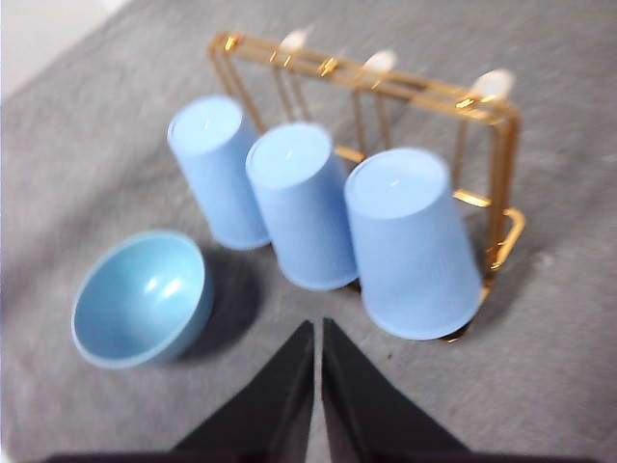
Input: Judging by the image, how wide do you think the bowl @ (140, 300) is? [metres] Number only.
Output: 0.118
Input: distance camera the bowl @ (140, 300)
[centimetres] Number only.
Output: 40.4
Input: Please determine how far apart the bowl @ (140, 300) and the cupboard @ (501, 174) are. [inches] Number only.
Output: 12.8
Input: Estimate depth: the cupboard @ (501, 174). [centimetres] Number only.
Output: 24.2
